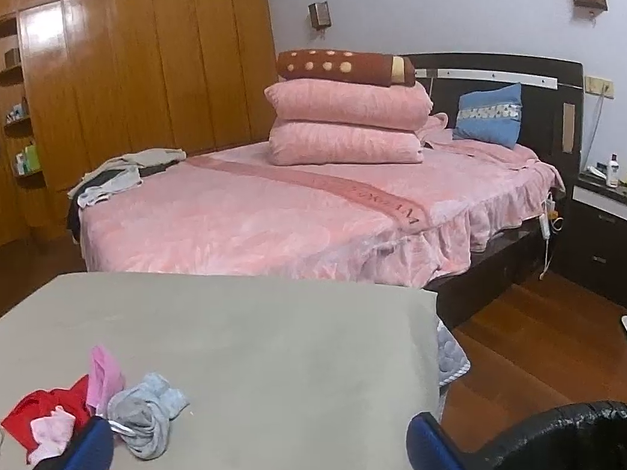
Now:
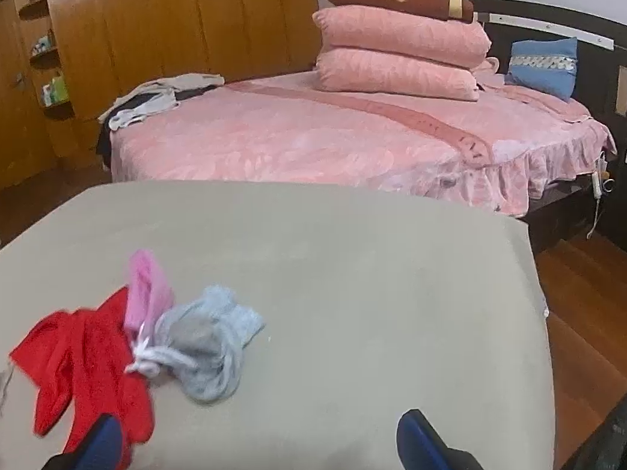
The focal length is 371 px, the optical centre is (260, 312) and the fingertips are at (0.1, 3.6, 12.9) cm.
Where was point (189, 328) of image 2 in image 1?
[128, 408]
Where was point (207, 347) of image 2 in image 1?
[141, 421]
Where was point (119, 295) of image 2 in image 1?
[83, 380]
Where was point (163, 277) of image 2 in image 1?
[115, 365]
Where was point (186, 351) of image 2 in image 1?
[127, 423]
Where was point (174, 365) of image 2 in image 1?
[120, 432]
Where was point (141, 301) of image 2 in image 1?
[98, 385]
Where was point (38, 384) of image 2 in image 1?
[24, 446]
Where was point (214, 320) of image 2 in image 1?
[146, 401]
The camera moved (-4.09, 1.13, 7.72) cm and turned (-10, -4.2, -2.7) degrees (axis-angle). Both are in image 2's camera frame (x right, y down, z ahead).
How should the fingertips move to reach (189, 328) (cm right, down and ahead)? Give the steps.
Same point in image 1: (128, 408)
Lens distortion: too large to triangulate
Depth: about 16.9 cm
Right of the camera = (x - centre x) * depth / focal length = (189 - 260) * 16.9 / 371 = -3.2 cm
Down from the camera = (y - centre y) * depth / focal length = (328 - 312) * 16.9 / 371 = 0.7 cm
From the fingertips = (right, down, depth) - fingertips = (-3.2, 0.7, 16.9) - (0.1, 3.6, 12.9) = (-3.3, -2.9, 4.0) cm
Between the fingers? no
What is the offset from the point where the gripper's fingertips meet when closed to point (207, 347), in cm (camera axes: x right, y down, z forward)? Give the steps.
Same point in image 1: (141, 421)
Lens distortion: too large to triangulate
Depth: about 16.9 cm
Right of the camera = (x - centre x) * depth / focal length = (207 - 260) * 16.9 / 371 = -2.4 cm
Down from the camera = (y - centre y) * depth / focal length = (347 - 312) * 16.9 / 371 = 1.6 cm
From the fingertips = (right, down, depth) - fingertips = (-2.4, 1.6, 16.9) - (0.1, 3.6, 12.9) = (-2.5, -2.0, 4.0) cm
Between the fingers? no
